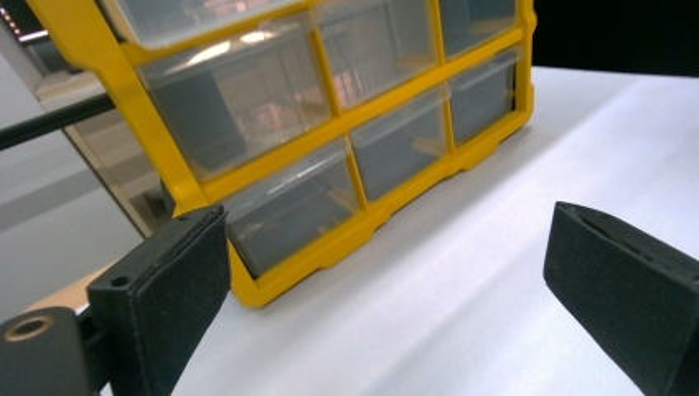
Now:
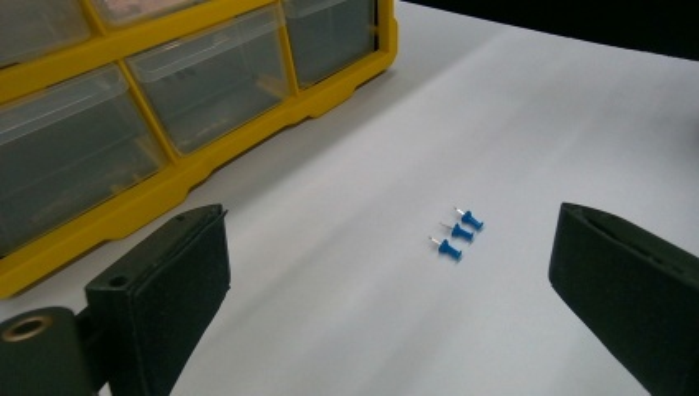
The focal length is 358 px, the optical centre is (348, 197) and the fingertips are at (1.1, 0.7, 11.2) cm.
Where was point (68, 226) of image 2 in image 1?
[295, 257]
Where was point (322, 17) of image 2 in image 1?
[472, 88]
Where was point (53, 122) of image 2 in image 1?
[305, 179]
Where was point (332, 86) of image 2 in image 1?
[480, 143]
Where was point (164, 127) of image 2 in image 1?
[362, 181]
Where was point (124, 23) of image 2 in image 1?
[351, 107]
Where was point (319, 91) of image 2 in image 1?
[470, 148]
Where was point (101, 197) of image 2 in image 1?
[314, 236]
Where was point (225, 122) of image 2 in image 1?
[396, 177]
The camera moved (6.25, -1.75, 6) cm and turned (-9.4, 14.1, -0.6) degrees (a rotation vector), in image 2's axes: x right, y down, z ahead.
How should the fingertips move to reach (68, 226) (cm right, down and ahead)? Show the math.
Match in image 1: (295, 257)
Lens distortion: small
Without the rotation = (295, 257) rotated by (9.4, -14.1, 0.6) degrees = (201, 198)
Shift in x = 201 - 68 = 133 px
Pixels from centre = 201 - 348 = -147 px
Depth = (focal length * move right - pixels from centre * move ahead) / shift = (358 * 6.25 - (-147) * 6) / 133 = (2237.5 - (-882)) / 133 = 3119.5 / 133 = 23.5 cm
Right of the camera ~ -18.6 cm
Down from the camera ~ 2.0 cm
From the fingertips = (right, down, depth) - fingertips = (-18.6, 2.0, 23.5) - (1.1, 0.7, 11.2) = (-19.7, 1.3, 12.3) cm
Would the fingertips close on that exact spot? no
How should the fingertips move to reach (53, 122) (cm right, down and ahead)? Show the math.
Match in image 1: (305, 179)
Lens distortion: small
Without the rotation = (305, 179) rotated by (9.4, -14.1, 0.6) degrees = (209, 115)
Shift in x = 209 - 53 = 156 px
Pixels from centre = 209 - 348 = -139 px
Depth = (focal length * move right - pixels from centre * move ahead) / shift = (358 * 6.25 - (-139) * 6) / 156 = (2237.5 - (-834)) / 156 = 3071.5 / 156 = 19.7 cm
Right of the camera ~ -16.4 cm
Down from the camera ~ -4.1 cm
From the fingertips = (right, down, depth) - fingertips = (-16.4, -4.1, 19.7) - (1.1, 0.7, 11.2) = (-17.5, -4.8, 8.5) cm
Would the fingertips close on that exact spot? no
